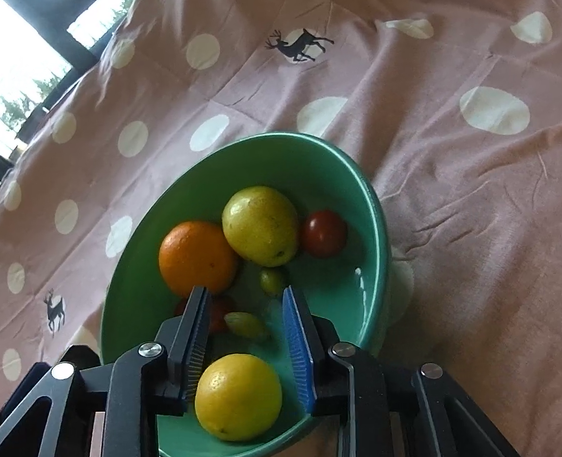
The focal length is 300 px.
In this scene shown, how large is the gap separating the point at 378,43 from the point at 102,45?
115.9 cm

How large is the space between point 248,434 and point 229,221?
14.0 cm

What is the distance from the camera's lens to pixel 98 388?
61 millimetres

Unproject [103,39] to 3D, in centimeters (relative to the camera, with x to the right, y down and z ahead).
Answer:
(-72.1, -79.3, 89.4)

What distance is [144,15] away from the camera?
0.438m

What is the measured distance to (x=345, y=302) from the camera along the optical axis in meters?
0.180

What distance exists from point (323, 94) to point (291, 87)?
4.5 cm

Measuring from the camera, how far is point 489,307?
134mm

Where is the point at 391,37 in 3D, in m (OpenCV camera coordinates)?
(0.139, -0.223, 0.283)

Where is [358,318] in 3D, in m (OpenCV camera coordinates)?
(0.047, 0.053, 0.167)

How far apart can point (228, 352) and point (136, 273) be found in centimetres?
9.6

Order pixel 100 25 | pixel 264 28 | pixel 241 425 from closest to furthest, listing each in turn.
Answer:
1. pixel 241 425
2. pixel 264 28
3. pixel 100 25

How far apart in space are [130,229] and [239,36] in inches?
13.86

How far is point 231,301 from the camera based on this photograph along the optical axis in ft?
0.740

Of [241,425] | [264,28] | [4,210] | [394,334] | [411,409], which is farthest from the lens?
[4,210]

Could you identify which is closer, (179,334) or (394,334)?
(179,334)

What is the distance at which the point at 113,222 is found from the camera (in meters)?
0.410

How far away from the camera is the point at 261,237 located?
0.642ft

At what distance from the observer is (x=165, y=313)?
227mm

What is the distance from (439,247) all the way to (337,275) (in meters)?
0.070

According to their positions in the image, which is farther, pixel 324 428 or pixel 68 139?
pixel 68 139

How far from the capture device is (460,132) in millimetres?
203
